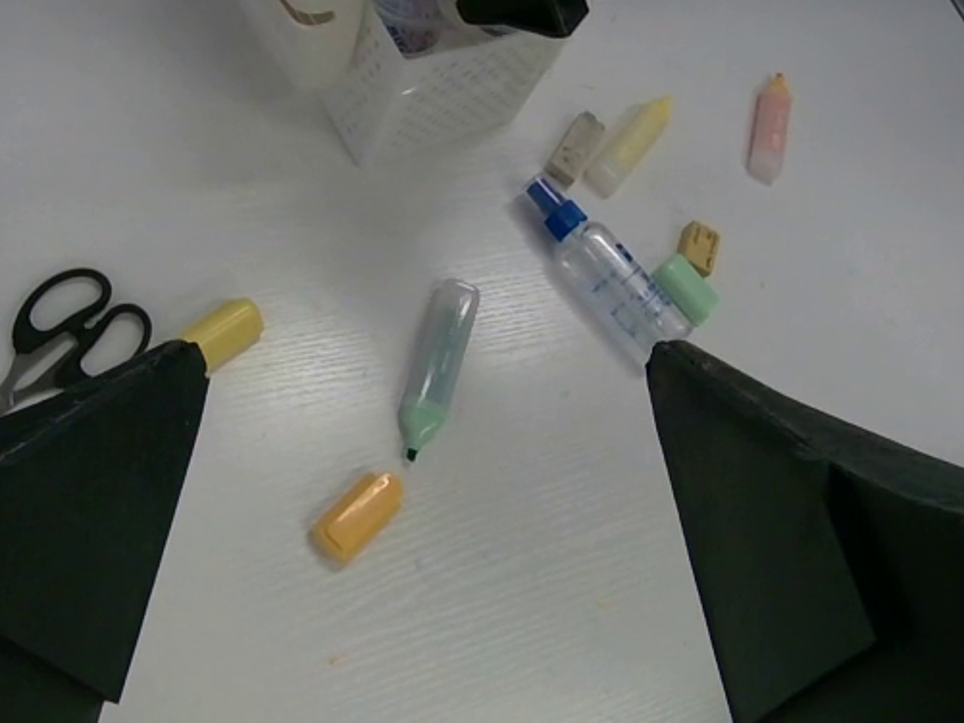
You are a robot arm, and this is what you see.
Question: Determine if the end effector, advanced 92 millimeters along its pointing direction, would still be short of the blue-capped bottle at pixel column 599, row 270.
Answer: yes

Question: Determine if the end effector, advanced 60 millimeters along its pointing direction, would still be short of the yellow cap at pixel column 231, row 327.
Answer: yes

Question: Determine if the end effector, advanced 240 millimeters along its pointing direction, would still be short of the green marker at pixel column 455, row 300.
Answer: no

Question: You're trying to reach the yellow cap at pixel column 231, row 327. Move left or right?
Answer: left

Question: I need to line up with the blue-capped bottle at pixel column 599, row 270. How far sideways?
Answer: Something like 9.2 centimeters right.

